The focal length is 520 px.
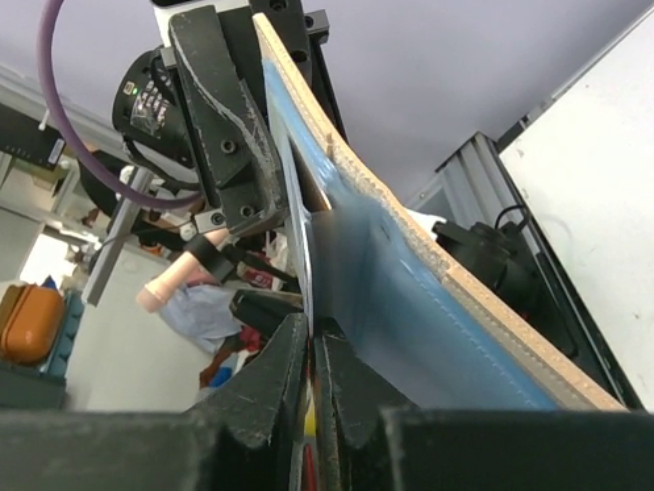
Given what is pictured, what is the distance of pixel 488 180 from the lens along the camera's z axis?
732mm

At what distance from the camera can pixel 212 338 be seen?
109.95 inches

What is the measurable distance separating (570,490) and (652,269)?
552 millimetres

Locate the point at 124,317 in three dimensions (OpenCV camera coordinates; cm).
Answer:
(-105.9, 37.8, 267.8)

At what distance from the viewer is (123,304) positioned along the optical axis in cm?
271.5

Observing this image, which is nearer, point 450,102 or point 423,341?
point 423,341

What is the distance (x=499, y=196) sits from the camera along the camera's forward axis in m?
0.703

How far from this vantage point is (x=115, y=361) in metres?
2.501

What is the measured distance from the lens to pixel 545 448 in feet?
0.105

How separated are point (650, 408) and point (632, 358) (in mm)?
47

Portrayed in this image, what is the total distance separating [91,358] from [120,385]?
0.610 feet

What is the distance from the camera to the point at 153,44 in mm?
636

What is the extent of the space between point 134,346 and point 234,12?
2.639 metres

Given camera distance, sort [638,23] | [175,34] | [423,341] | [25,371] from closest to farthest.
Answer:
[423,341] → [175,34] → [638,23] → [25,371]

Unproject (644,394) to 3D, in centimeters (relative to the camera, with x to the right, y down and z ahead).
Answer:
(28.2, 13.2, 45.6)

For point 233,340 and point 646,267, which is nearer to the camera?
point 646,267

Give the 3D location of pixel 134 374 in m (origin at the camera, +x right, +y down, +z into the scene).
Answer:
(-0.952, 0.639, 2.530)

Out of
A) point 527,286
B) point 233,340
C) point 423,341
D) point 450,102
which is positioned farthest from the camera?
point 233,340

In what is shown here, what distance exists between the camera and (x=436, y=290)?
0.119 metres

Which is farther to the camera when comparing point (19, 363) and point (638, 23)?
point (19, 363)

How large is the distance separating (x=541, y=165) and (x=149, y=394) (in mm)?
2333

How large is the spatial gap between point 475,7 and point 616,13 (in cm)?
17.8

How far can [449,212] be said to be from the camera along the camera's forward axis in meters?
0.776
